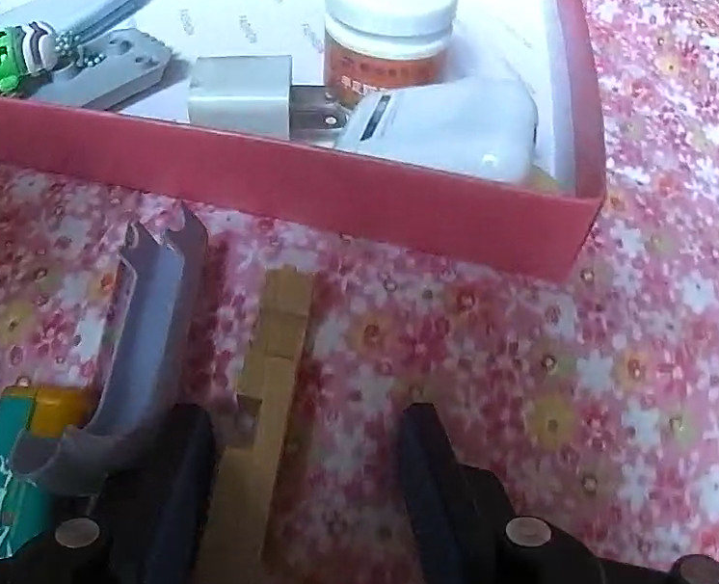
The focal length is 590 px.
- which is nearer, the surface at (96, 535) or the green lighter located at (13, 493)
Use a full sentence.
- The nearer to the camera, of the surface at (96, 535) and the green lighter located at (13, 493), is the surface at (96, 535).
- What's the straight distance from the green lighter located at (13, 493) over to the wooden block located at (266, 394)? Use a full sentence.
- The distance from the green lighter located at (13, 493) to the wooden block located at (266, 394) is 0.057 meters.
- What's the depth of the grey curved bracket located at (142, 364) in this frame? Use a full sentence.
- The grey curved bracket located at (142, 364) has a depth from the camera of 0.117 meters.
